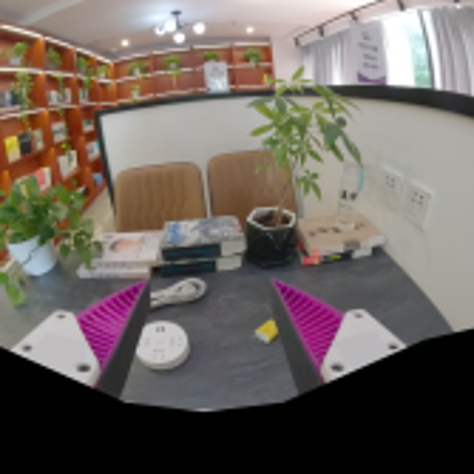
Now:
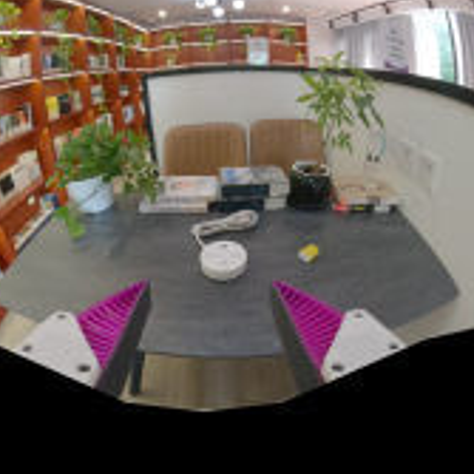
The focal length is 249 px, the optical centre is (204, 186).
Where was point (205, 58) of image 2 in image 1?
[170, 87]
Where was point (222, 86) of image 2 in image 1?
[179, 119]
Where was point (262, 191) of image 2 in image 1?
[212, 251]
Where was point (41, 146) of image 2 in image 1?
[3, 188]
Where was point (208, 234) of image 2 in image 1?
[148, 308]
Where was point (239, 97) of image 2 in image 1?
[198, 130]
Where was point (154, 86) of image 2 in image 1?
[108, 123]
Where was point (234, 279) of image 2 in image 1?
[174, 368]
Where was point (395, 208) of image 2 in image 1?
[379, 249]
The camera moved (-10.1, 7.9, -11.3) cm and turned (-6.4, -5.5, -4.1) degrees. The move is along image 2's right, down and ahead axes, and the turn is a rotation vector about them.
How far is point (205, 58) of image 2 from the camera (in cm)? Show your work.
Match in image 1: (170, 87)
Lens distortion: too large to triangulate
Depth: about 453.9 cm
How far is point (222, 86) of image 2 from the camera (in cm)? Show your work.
Match in image 1: (179, 119)
Lens distortion: too large to triangulate
Depth: about 163.3 cm
